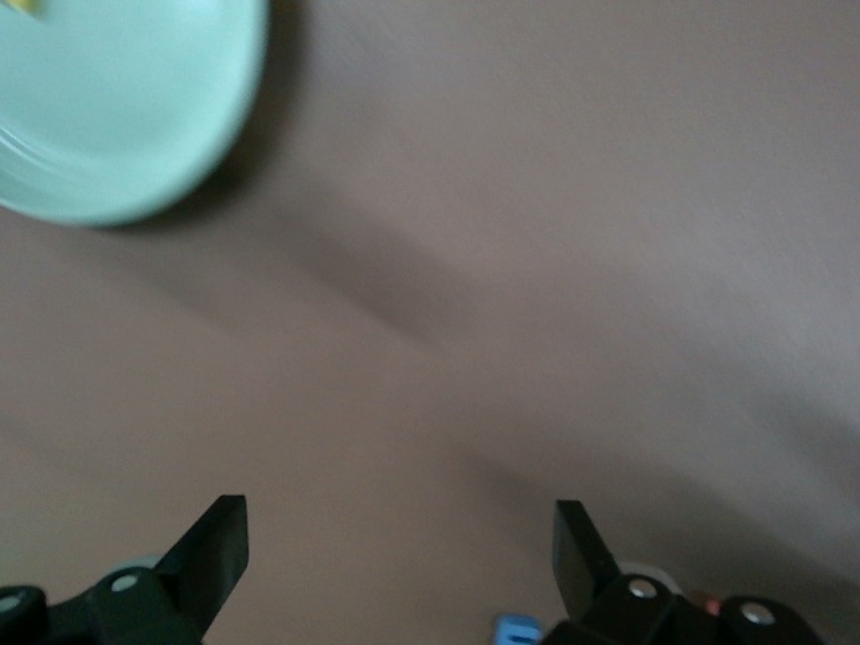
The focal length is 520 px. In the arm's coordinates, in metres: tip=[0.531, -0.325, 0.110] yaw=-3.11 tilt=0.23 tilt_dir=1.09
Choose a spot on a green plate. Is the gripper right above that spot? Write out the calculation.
Green plate: pixel (126, 94)
Where the gripper would land: (439, 384)
Offset right in the picture ≈ -0.142 m
Offset up in the picture ≈ 0.145 m
Picture right, in the arm's axes = (cos(yaw), sin(yaw)) = (cos(-3.11), sin(-3.11)) = (-1.000, -0.032)
Picture up, in the arm's axes = (-sin(yaw), cos(yaw)) = (0.032, -1.000)
Move = offset right × picture right + offset up × picture up = -0.142 × (-1.000, -0.032) + 0.145 × (0.032, -1.000) = (0.147, -0.140) m
New position = tip + move = (0.531, -0.325) + (0.147, -0.140) = (0.678, -0.465) m
Distance to move = √(0.147² + (-0.140)²) = 0.203 m
Lined up (within 0.02 m)? 0.203 ≥ 0.02, so no
